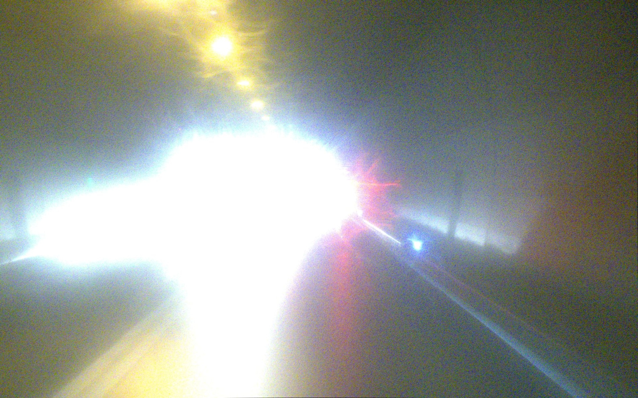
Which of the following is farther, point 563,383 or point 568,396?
point 563,383

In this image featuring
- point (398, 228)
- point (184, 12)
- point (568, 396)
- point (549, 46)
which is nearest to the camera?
point (568, 396)

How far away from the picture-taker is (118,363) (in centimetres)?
936

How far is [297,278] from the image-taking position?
27527mm

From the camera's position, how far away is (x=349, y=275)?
90.5 feet

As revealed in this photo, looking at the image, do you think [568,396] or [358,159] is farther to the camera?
[358,159]

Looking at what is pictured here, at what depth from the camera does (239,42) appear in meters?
28.1

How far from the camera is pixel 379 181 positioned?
27595 millimetres

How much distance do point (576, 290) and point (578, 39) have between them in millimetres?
3495

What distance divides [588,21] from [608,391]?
7.61 m

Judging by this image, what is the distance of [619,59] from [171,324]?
19.6 ft

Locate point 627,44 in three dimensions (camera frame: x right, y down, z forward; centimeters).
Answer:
(347, -167, 1272)

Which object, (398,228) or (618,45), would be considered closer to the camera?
(618,45)

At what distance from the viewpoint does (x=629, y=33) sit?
12.7 m

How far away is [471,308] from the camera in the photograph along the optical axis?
13.4 meters

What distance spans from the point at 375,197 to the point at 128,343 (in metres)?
17.3

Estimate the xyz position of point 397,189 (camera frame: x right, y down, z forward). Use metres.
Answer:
(1.94, -0.12, 27.45)

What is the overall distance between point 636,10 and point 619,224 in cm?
248

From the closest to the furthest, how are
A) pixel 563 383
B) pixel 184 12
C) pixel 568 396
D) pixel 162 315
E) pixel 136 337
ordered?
pixel 568 396
pixel 563 383
pixel 136 337
pixel 162 315
pixel 184 12

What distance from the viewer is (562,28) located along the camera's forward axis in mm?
15857

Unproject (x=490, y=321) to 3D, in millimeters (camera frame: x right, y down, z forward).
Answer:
(1912, 1384, 12502)

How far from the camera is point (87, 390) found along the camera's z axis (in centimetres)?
828

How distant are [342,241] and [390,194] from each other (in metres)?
1.63
